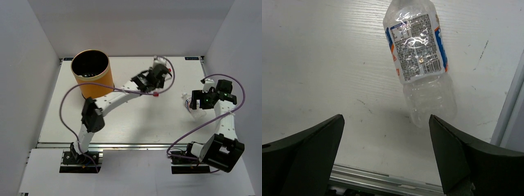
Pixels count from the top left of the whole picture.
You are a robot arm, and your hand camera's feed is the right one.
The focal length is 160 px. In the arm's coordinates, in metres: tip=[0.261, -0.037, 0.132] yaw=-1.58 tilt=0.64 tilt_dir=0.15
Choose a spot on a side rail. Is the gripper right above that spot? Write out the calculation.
Side rail: at (511, 110)
Spot straight below the gripper: (398, 91)
Offset right in the image ≈ 0.187 m
Offset up in the image ≈ -0.026 m
Image right, in the arm's axes = (cos(yaw), sin(yaw)) = (cos(-1.58), sin(-1.58)) = (-0.009, -1.000)
Image up, in the arm's axes = (-sin(yaw), cos(yaw)) = (1.000, -0.009)
Move = offset right × image right + offset up × image up = 0.187 × (-0.009, -1.000) + (-0.026) × (1.000, -0.009) = (-0.028, -0.187) m
Goal = tip + move = (0.261, -0.037) + (-0.028, -0.187) = (0.233, -0.224) m
Length of the move = √((-0.028)² + (-0.187)²) = 0.189 m
Lined up (within 0.02 m)? 0.189 ≥ 0.02, so no
